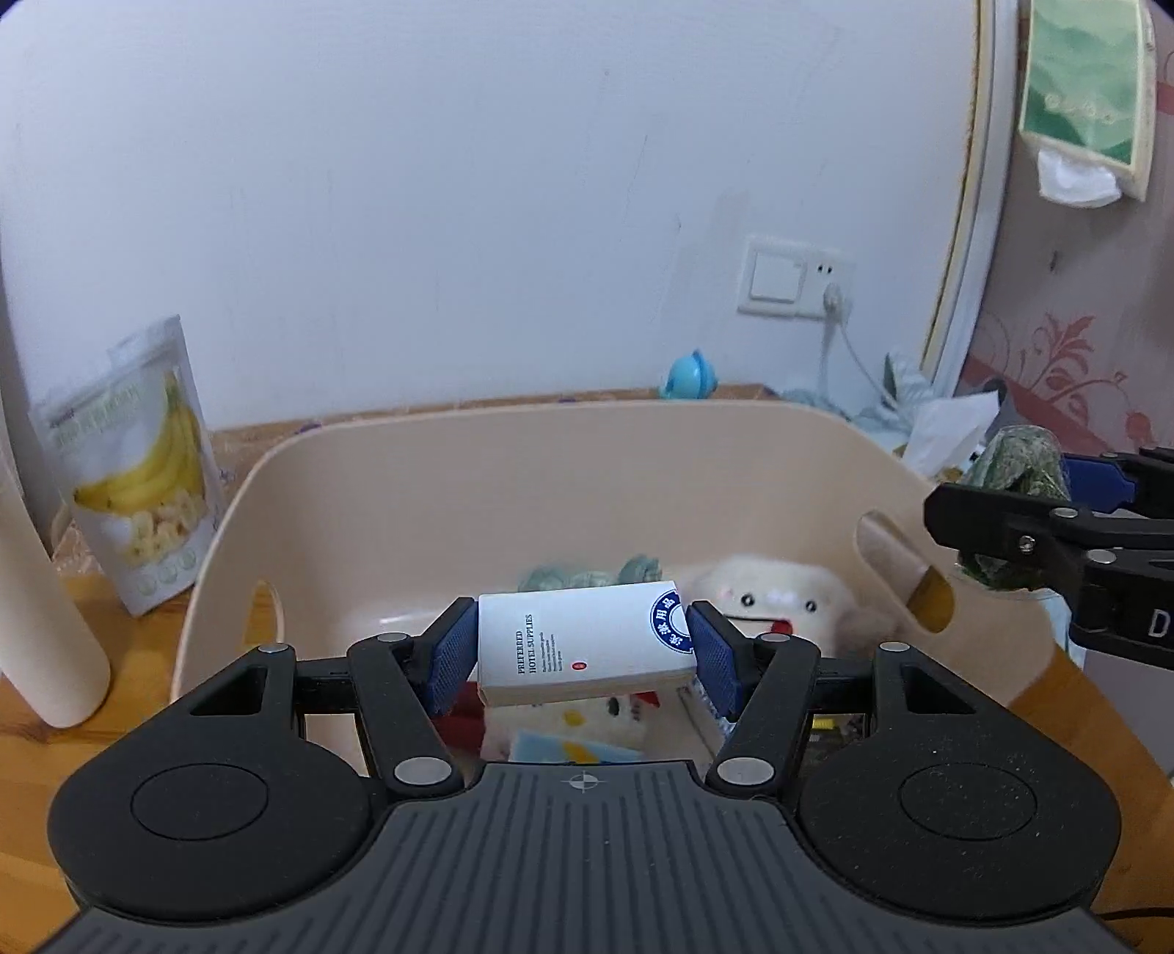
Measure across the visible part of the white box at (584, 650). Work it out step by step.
Actual size ≈ 3.0 cm
Edges: (580, 589), (588, 699)
Apparent size = √((588 − 580)² + (699 − 589)²) = 110 px
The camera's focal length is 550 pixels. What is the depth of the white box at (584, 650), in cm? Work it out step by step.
Depth = focal length × actual size ÷ apparent size = 550 × 3.0 ÷ 110 = 15.0 cm
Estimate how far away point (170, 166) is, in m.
0.302
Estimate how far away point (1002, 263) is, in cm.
57.9
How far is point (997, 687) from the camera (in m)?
0.162
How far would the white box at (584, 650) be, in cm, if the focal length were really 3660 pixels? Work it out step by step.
Depth = focal length × actual size ÷ apparent size = 3660 × 3.0 ÷ 110 = 99.8 cm
